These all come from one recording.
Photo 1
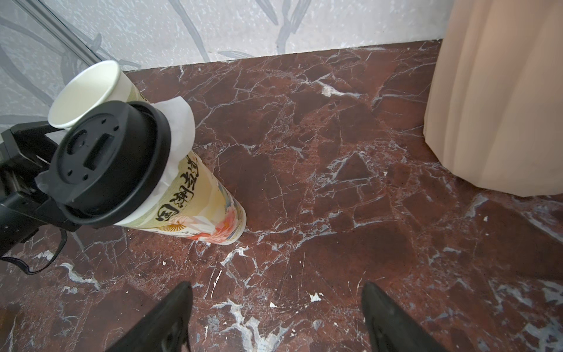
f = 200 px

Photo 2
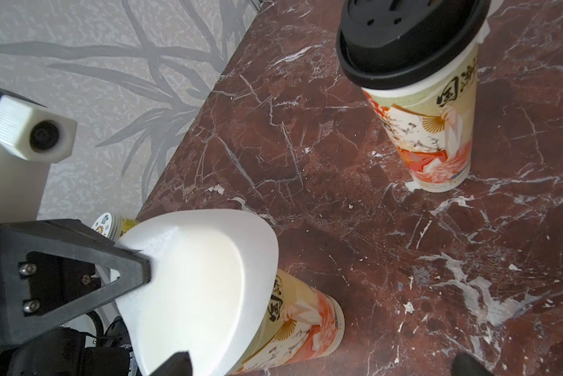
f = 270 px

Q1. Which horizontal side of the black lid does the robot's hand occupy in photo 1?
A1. Right.

